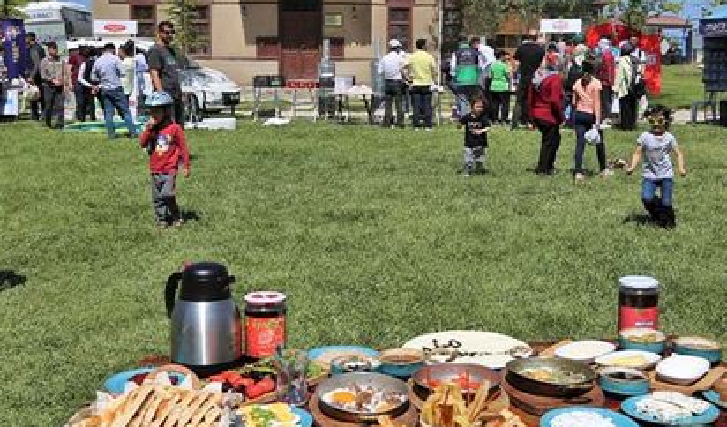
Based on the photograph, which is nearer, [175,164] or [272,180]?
[175,164]

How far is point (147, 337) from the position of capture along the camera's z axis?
5807 millimetres

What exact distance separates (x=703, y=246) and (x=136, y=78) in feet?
48.3

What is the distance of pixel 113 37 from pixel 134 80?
6.33 m

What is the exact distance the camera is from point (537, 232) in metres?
8.74

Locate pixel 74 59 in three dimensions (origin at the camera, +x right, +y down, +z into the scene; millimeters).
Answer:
(-7040, -3772, 22447)

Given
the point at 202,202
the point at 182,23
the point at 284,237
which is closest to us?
the point at 284,237

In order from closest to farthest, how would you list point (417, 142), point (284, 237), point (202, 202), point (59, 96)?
point (284, 237), point (202, 202), point (417, 142), point (59, 96)

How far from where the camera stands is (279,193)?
1111 cm

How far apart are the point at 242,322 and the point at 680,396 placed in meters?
1.52

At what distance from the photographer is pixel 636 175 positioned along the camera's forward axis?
12.4m

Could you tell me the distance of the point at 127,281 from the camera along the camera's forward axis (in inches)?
282

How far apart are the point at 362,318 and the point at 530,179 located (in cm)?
646

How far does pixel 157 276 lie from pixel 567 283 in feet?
10.5

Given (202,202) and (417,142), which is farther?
(417,142)

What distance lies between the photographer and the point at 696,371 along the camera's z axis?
10.3ft

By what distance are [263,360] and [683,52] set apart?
5665 centimetres

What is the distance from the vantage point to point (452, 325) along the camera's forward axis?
6077 millimetres

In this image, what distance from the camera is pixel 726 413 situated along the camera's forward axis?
289cm

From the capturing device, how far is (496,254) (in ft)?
26.0

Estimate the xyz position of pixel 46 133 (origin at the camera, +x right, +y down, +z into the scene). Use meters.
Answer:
(-6.19, -1.57, 18.03)

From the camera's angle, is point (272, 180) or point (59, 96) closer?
point (272, 180)

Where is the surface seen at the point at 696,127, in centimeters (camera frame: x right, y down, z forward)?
(713, -183, 1952)
